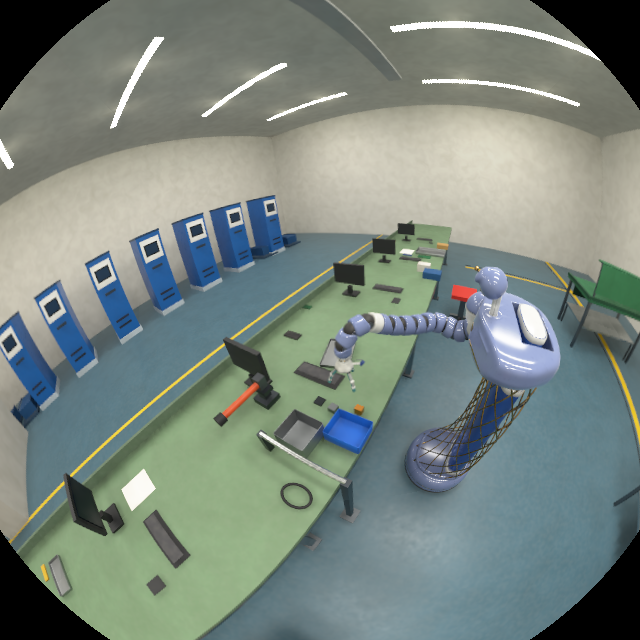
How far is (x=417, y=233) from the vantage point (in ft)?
16.34

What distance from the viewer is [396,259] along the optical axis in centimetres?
347.8

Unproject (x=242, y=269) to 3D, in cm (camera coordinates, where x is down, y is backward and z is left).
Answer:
(-152.1, -656.9, 233.4)

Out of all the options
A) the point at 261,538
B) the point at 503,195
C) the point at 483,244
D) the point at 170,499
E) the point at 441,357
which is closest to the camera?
the point at 261,538

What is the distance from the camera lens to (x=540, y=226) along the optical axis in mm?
4643

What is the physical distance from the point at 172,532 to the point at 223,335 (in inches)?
128.09

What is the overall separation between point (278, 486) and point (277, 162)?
11.53 m

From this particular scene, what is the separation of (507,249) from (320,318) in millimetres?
7722

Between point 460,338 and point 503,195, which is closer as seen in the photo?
point 460,338

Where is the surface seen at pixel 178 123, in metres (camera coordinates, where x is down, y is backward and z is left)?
(-5.497, -3.886, 3.959)

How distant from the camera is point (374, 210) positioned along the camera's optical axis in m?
7.98

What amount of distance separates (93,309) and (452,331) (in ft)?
26.50

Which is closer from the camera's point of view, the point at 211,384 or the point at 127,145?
the point at 211,384

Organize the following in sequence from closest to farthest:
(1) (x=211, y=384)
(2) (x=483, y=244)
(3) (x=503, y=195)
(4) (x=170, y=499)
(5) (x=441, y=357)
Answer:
(4) (x=170, y=499) → (1) (x=211, y=384) → (5) (x=441, y=357) → (3) (x=503, y=195) → (2) (x=483, y=244)

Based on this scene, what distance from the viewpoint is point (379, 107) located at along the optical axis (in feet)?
17.63

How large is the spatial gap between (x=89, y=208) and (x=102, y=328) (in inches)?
141.43

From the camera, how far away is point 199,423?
1.32 metres

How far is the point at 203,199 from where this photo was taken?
677.4 cm

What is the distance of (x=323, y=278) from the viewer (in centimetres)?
516.2

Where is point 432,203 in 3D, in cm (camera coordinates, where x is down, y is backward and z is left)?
(-403.5, -663.0, -389.7)

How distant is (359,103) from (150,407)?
9.36m

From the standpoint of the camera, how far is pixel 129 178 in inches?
169.38

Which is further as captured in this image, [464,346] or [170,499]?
[464,346]
